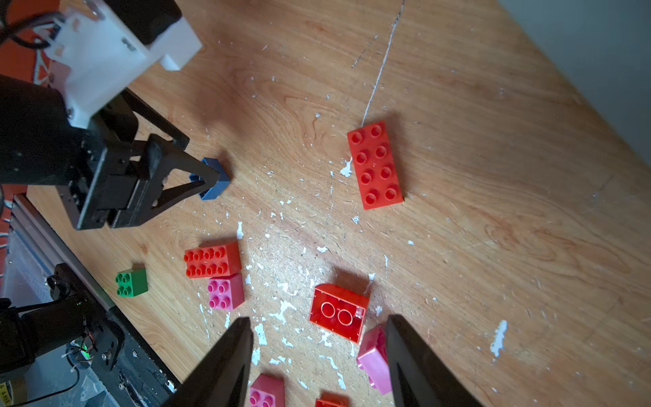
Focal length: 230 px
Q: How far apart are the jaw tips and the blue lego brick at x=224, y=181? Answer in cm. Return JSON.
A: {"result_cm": 20.8}
